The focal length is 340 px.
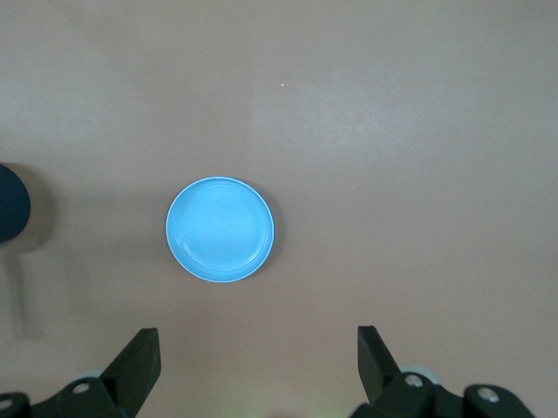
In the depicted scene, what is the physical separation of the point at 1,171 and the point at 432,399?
0.738m

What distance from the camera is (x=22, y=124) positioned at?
61.4 cm

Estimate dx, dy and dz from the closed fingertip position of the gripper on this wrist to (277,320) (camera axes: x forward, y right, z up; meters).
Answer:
(0.500, 0.004, -0.158)

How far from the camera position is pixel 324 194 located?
622 mm

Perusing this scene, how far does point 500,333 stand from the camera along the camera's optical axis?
656 millimetres

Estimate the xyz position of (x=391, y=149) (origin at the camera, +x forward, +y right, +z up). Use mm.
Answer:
(605, 197, 110)

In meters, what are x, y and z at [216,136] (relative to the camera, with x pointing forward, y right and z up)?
(0.609, -0.116, 0.134)

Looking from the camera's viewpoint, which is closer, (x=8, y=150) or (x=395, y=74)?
(x=395, y=74)

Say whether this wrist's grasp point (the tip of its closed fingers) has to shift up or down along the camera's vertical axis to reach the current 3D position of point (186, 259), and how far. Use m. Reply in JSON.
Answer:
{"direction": "down", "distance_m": 0.033}

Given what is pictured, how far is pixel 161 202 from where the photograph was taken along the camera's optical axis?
63.2cm

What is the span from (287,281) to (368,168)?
262mm

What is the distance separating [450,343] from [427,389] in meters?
0.667

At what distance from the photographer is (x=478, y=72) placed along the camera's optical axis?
58.0cm

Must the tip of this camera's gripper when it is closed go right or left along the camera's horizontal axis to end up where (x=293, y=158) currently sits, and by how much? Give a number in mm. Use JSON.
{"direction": "right", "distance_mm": 33}

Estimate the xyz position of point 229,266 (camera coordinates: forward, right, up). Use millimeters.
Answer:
(635, -97, -105)

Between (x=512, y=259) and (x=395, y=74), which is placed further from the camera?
(x=512, y=259)

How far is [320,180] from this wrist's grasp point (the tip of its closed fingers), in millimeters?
475

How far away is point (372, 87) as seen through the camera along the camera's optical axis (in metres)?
0.589

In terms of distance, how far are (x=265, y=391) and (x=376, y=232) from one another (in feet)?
1.303

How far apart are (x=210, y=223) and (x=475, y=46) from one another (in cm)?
55.9

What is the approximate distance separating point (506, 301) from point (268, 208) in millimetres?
493

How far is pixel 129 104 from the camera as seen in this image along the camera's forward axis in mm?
605

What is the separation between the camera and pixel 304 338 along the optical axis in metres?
0.669

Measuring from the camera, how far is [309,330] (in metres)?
0.666
